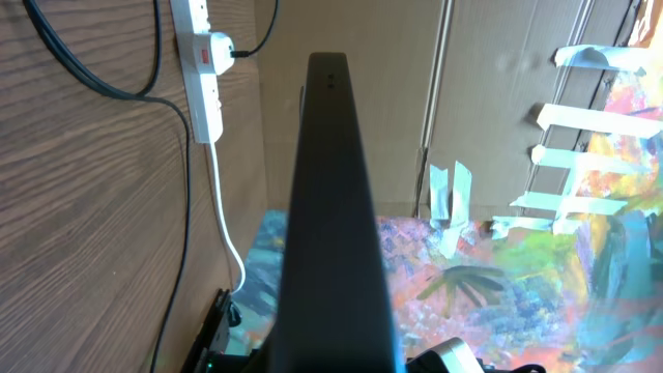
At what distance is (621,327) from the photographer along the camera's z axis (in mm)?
1196

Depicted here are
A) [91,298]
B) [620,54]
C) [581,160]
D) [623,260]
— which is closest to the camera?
[91,298]

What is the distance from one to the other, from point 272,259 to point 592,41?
104.3 centimetres

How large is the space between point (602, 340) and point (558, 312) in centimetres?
23.0

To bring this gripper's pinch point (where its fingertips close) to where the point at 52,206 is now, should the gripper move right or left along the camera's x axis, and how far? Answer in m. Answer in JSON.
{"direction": "left", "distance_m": 0.211}

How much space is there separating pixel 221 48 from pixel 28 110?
0.24m

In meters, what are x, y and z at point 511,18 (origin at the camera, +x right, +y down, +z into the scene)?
(0.412, -0.389, 0.768)

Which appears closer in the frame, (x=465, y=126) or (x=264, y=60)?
(x=264, y=60)

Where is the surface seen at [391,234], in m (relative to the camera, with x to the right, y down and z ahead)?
(0.181, 0.148, 1.045)

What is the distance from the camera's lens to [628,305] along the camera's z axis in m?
1.15

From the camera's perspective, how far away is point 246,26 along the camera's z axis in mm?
706

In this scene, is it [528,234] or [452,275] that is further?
[452,275]

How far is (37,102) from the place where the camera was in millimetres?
237

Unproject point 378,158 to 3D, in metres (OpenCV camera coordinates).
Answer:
(0.127, -0.079, 0.927)

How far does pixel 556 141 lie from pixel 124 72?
0.99m

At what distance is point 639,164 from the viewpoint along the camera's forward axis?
3.015ft

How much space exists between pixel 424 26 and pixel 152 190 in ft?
2.26

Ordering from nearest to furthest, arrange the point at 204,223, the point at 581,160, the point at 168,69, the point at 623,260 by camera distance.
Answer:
the point at 168,69 < the point at 204,223 < the point at 581,160 < the point at 623,260

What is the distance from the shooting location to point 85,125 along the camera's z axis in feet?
0.92

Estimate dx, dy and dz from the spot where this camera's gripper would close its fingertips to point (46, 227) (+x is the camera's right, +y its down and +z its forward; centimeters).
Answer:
(-21.1, -0.4, 15.2)

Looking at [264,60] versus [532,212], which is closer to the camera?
[264,60]

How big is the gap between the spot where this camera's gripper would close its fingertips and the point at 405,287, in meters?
1.12

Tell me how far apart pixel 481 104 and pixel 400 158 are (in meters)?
0.24

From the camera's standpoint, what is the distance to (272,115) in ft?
2.90

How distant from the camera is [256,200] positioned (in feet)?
2.80

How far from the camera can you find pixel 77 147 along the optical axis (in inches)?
10.76

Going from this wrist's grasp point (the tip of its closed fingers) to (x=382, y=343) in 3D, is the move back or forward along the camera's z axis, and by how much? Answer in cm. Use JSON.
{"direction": "back", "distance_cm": 4.5}
